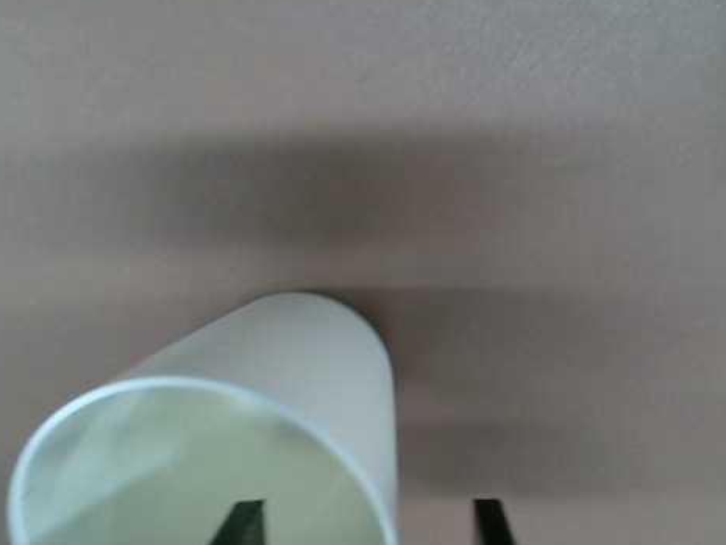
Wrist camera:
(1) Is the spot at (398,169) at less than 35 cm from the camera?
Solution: Yes
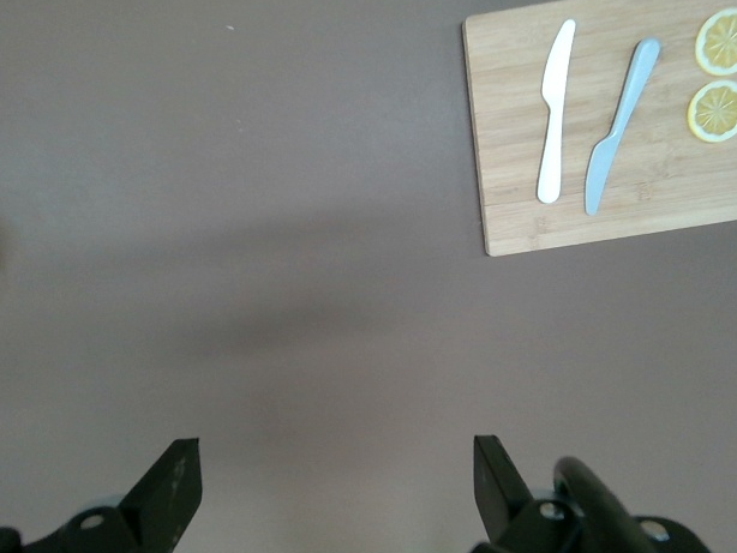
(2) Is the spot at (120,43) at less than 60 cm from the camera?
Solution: Yes
